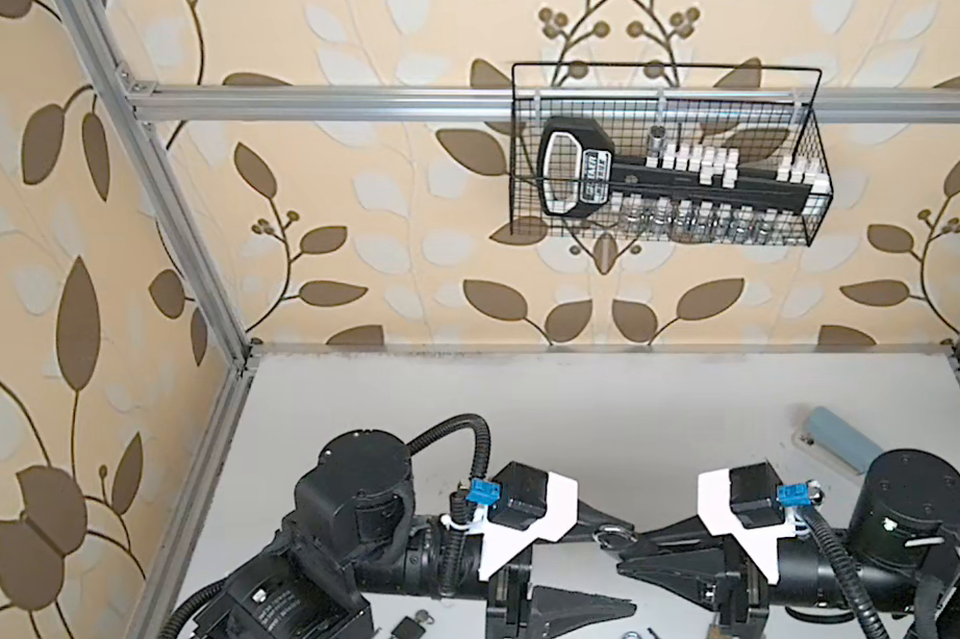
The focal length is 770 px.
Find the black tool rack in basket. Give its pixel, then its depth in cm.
(580, 175), 86.4 cm
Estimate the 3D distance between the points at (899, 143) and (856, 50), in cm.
15.1
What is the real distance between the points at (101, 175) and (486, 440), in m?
0.750
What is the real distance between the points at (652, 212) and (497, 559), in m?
0.538
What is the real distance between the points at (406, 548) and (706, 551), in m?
0.202
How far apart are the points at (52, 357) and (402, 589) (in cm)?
58.8
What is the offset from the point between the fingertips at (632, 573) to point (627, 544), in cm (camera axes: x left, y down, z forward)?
0.4, -2.2, -0.8
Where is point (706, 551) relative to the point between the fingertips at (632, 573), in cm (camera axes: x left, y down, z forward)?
-4.8, -1.9, -2.0
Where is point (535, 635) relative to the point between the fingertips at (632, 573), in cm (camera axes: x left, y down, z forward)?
6.8, 4.0, -1.1
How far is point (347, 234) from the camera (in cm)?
110.4
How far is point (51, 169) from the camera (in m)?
0.839
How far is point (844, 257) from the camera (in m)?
1.128
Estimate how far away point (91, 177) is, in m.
0.904
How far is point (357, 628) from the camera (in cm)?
48.2
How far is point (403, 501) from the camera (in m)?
0.471
